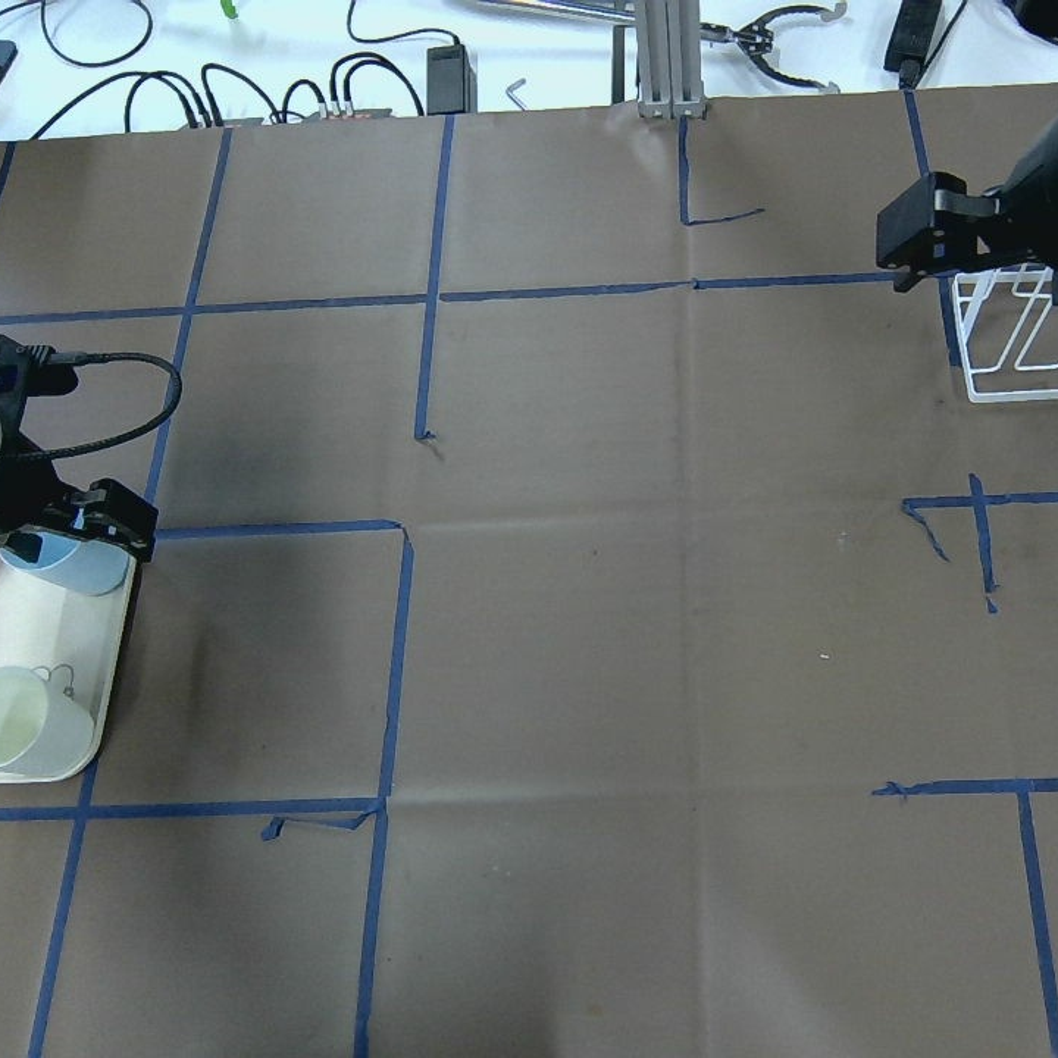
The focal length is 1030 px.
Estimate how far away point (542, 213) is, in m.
1.032
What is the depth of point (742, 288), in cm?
98.1
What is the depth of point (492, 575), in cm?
87.2
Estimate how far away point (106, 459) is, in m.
0.941
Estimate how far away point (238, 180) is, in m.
1.075
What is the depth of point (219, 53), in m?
1.263
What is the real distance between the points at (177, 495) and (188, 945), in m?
0.382
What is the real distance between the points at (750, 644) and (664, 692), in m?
0.079
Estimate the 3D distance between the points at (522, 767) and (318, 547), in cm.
27.2
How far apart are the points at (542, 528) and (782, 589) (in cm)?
21.1
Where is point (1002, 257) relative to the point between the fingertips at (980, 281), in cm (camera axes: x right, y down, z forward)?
-1.6, 0.9, -8.6
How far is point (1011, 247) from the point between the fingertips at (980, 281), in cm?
8.9
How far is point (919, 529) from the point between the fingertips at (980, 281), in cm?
32.8
